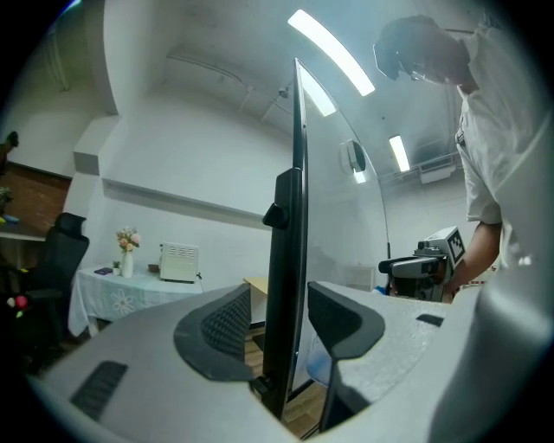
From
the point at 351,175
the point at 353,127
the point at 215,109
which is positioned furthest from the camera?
the point at 353,127

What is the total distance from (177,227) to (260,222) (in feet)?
3.331

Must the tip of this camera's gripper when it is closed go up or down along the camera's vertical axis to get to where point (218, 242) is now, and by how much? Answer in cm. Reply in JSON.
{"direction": "down", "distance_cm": 19.4}

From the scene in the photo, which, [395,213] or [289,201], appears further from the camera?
[395,213]

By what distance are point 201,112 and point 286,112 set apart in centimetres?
132.2

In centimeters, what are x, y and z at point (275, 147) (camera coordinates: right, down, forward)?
(-6.2, -123.7, 202.8)

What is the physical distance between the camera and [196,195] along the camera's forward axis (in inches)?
49.92

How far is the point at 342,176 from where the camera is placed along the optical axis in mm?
305

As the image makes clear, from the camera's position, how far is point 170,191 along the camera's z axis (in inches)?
43.60

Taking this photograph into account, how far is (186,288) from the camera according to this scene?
679 mm

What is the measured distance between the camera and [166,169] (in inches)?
42.98

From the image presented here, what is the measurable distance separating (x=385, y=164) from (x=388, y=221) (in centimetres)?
169.0

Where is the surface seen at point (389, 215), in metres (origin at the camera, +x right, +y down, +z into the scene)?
(3.408, -0.190, 3.380)

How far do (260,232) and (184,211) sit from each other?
0.961 metres

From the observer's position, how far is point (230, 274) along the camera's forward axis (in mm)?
1430

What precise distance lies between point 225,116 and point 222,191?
121.4cm

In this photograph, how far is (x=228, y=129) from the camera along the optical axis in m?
1.559

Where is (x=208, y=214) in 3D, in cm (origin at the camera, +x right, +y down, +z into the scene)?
(-80.9, -7.9, 138.1)

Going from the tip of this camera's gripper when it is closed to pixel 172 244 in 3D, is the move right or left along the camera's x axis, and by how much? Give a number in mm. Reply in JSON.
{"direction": "left", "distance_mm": 764}

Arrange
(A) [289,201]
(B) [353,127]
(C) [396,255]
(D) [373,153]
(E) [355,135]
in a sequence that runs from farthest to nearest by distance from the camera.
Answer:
(C) [396,255] > (D) [373,153] > (B) [353,127] > (E) [355,135] > (A) [289,201]

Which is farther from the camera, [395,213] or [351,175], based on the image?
[395,213]

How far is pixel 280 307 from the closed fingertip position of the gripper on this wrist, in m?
0.038

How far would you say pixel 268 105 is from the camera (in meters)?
1.681

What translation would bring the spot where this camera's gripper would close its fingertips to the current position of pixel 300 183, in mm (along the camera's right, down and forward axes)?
(17, -97, 37)

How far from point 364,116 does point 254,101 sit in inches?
77.53

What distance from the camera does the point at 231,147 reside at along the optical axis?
61.81 inches

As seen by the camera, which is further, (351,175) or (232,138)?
(232,138)
